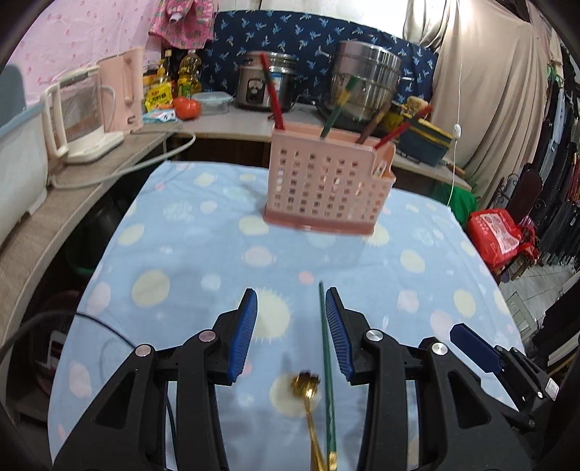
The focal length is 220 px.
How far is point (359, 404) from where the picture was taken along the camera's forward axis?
0.163 meters

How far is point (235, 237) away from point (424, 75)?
1.218 meters

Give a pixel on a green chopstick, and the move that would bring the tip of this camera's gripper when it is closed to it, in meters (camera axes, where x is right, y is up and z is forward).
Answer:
[326,362], offset (0.037, -0.094, 0.066)

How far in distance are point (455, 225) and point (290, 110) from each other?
0.802 m

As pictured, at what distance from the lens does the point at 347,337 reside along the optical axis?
0.258 ft

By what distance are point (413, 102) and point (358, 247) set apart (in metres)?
0.866

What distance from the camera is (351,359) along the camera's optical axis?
6.9cm

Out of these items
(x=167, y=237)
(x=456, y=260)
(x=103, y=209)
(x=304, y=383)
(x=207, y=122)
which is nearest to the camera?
(x=304, y=383)

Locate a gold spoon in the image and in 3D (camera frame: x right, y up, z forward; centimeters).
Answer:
(308, 391), at (1.7, -14.5, 16.9)

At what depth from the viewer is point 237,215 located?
0.347m

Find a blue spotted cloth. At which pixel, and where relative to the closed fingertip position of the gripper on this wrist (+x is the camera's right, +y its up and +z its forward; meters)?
(189,260), offset (-0.131, 0.002, 0.137)

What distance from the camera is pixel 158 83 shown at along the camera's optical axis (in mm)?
574

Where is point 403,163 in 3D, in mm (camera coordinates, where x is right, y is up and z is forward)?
(361, 230, 622)

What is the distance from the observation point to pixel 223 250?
0.949 feet

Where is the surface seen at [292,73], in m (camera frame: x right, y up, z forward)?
(0.008, 0.639, 0.714)

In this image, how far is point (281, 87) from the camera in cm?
73.1

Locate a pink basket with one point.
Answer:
(328,180)

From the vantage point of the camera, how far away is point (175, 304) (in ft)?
0.715

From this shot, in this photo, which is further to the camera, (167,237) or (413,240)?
(413,240)

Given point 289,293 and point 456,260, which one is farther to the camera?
point 456,260

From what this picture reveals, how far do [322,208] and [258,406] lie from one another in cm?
26.5
